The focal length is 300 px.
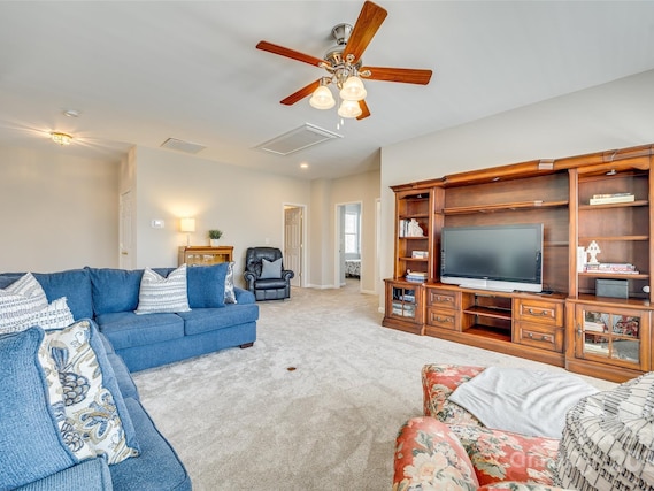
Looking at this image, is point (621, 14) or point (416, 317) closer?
point (621, 14)

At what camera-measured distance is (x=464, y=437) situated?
1045mm

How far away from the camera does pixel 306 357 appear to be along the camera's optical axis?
2.91 m

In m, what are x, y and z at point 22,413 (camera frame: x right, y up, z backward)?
(-0.62, -0.34, -0.62)

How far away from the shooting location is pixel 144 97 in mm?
3259

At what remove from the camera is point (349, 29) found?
2.16 meters

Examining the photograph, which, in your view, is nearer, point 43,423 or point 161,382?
point 43,423

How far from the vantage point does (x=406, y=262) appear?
14.6ft

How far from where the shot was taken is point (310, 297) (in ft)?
20.0

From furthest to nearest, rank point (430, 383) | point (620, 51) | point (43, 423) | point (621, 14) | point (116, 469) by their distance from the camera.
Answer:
1. point (620, 51)
2. point (621, 14)
3. point (430, 383)
4. point (116, 469)
5. point (43, 423)

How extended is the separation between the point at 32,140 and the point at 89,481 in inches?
247

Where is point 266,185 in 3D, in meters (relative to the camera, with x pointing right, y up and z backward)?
(-1.36, 1.33, -6.73)

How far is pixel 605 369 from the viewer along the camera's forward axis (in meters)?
2.50

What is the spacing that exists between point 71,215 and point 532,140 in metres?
7.55

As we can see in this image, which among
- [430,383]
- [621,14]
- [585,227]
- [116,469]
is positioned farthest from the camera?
[585,227]

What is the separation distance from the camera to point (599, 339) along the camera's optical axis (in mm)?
2568

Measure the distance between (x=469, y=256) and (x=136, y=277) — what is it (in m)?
3.53

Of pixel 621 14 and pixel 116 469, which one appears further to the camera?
pixel 621 14

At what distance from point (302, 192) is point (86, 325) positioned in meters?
6.67

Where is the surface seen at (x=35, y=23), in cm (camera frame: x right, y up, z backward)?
(-212, 161, -221)

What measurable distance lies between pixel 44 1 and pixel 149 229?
3.63 m

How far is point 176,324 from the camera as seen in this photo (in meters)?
2.66

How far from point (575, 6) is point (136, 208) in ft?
18.9
